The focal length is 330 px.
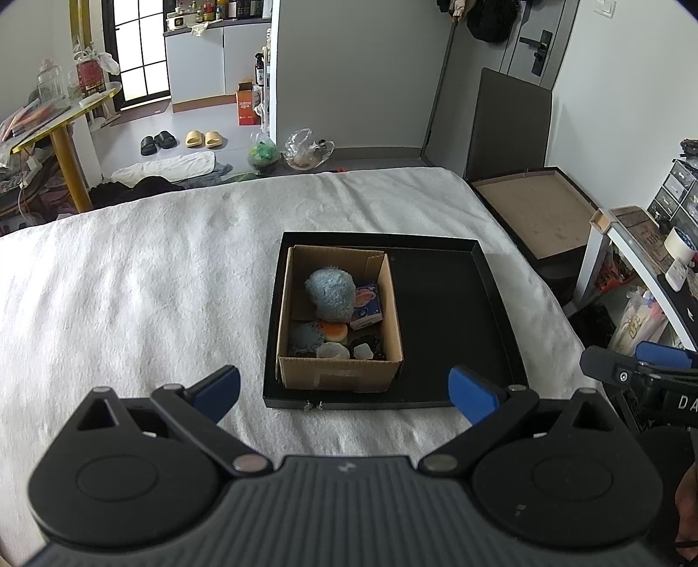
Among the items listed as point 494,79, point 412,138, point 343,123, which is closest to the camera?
point 494,79

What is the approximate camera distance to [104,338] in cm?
45.6

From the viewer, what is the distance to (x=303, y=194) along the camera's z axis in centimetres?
75.1

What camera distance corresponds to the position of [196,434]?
6.7 centimetres

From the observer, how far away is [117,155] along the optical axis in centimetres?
172.6

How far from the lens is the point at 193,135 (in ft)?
5.734

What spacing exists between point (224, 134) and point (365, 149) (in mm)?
956

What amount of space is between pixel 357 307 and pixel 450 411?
0.214 m

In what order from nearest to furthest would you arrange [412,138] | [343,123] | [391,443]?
[391,443] < [343,123] < [412,138]

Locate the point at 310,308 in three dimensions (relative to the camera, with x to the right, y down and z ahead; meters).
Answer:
(-0.056, 0.032, 0.519)

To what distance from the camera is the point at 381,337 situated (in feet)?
1.559

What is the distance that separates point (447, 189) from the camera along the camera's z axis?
0.812 metres

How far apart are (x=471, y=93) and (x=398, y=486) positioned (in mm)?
1728

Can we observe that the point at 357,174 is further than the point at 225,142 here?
No

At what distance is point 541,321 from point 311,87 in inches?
57.78

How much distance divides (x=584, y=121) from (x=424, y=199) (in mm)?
707

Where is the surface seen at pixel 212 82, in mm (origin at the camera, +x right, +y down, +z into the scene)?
(-1091, -1704, 2110)

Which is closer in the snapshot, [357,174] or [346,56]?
[357,174]

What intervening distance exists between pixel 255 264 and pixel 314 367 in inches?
11.57

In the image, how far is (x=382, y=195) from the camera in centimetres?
77.4

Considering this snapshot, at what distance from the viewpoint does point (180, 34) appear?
1668 millimetres

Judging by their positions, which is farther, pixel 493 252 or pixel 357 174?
pixel 357 174

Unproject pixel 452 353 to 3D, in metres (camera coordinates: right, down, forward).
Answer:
(0.174, 0.104, 0.499)
